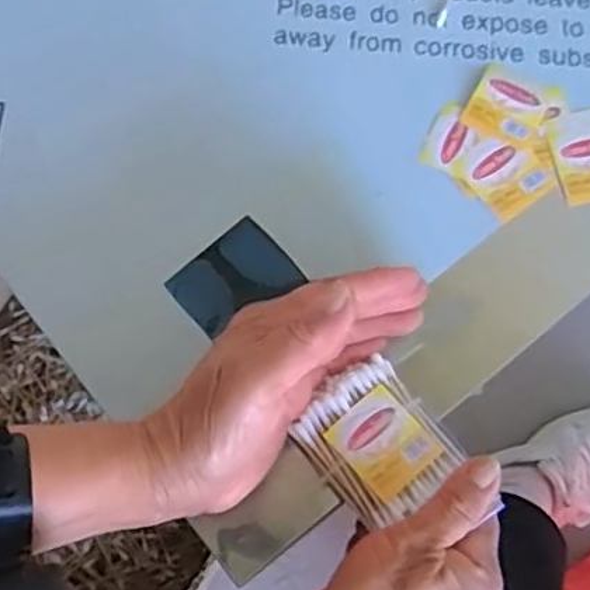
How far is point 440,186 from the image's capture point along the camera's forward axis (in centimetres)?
43.0

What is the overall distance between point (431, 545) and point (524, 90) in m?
0.254

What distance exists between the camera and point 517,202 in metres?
0.427

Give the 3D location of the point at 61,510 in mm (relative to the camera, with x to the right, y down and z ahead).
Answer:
(-90, 83, 295)

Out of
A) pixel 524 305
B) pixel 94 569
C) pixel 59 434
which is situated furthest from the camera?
pixel 94 569

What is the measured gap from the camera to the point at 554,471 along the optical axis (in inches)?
28.86

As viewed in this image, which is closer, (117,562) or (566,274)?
(566,274)

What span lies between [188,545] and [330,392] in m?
0.449

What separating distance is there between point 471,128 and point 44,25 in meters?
0.253

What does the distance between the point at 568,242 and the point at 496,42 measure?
12.2 cm

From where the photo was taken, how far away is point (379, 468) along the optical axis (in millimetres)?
363

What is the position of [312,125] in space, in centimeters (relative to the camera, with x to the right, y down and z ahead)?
(0.9, -9.3, 43.8)

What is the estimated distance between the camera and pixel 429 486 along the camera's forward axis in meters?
0.359

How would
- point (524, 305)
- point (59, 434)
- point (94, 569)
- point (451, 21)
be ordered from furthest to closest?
point (94, 569) → point (451, 21) → point (524, 305) → point (59, 434)

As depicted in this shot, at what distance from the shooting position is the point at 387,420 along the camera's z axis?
371 mm

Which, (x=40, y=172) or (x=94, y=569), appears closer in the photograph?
(x=40, y=172)

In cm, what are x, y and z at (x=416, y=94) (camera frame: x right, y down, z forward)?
(6.7, -11.0, 44.4)

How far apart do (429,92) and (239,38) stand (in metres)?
0.111

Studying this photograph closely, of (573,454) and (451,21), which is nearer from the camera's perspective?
(451,21)

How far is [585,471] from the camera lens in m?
0.755

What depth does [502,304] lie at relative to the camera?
16.20 inches

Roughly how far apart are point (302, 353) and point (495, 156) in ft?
0.606

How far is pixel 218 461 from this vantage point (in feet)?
1.034
